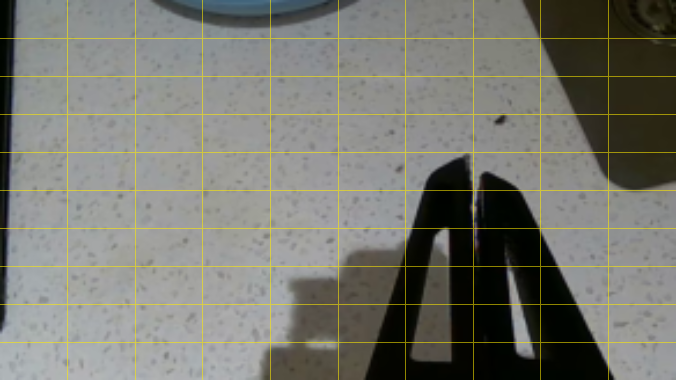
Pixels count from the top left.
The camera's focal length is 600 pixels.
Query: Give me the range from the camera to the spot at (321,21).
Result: Depth: 333 mm.
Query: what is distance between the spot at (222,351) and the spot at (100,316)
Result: Somewhere around 56 mm.
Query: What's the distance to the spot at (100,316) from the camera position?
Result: Estimated at 264 mm.
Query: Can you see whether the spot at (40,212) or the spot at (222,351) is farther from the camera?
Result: The spot at (40,212) is the farther one.
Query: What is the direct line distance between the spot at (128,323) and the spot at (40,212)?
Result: Around 73 mm.
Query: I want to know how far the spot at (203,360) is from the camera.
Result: That's 250 mm.
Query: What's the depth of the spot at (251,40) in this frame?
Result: I'd estimate 330 mm.
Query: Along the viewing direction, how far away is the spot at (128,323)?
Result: Its depth is about 261 mm.
